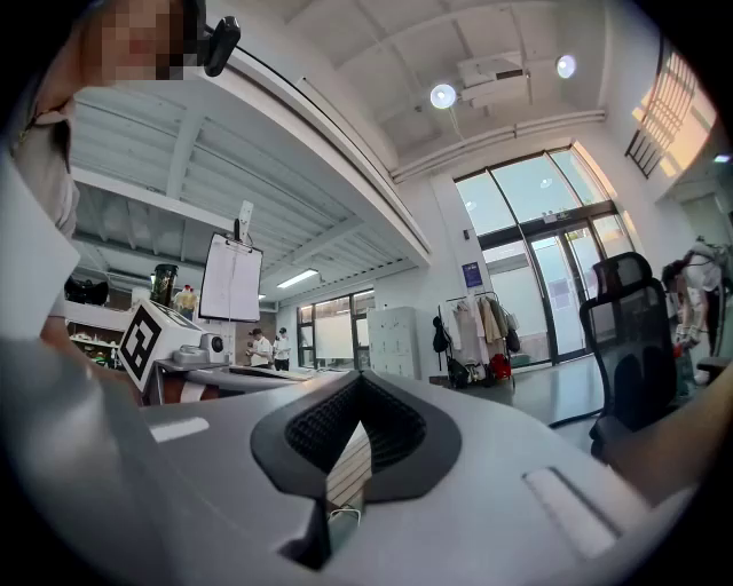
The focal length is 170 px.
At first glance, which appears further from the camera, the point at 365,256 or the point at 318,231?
the point at 365,256

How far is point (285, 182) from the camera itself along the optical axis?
152.6 cm

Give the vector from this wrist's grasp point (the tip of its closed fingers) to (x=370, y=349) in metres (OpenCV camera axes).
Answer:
(0.155, 1.200, 3.286)

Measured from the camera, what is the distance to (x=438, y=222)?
3417 millimetres

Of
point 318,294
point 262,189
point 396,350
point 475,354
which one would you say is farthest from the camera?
point 318,294

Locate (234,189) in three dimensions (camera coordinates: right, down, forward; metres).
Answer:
(-1.348, -1.030, 1.433)

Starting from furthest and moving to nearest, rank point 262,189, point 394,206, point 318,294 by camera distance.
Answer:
1. point 318,294
2. point 394,206
3. point 262,189

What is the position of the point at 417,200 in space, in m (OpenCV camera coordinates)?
(1.282, -2.050, 3.765)

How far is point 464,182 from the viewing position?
342.1cm

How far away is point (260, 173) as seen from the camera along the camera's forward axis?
4.419 feet

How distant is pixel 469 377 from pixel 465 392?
24.0 centimetres

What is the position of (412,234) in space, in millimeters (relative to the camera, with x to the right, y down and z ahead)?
(797, -861, 2669)

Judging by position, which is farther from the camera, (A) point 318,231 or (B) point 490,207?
(B) point 490,207

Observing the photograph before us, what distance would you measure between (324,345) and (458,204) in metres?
5.23

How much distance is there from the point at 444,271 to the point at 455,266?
0.742ft

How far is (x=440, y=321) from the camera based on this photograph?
2.89 meters

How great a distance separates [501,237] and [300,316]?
6212mm

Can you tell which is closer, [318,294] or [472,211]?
[472,211]

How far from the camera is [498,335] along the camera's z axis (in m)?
2.11

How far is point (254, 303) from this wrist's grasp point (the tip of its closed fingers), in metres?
0.66

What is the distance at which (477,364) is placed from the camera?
233.1cm

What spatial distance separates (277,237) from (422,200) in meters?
3.20

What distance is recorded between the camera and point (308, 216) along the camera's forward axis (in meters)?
2.09

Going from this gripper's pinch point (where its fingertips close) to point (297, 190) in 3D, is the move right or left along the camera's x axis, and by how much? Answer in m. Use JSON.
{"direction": "left", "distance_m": 0.696}

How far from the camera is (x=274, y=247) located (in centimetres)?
267.1

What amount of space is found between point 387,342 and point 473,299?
1.71 meters

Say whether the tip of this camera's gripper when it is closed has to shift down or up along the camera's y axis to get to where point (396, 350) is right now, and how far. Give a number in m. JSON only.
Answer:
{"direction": "down", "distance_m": 1.114}
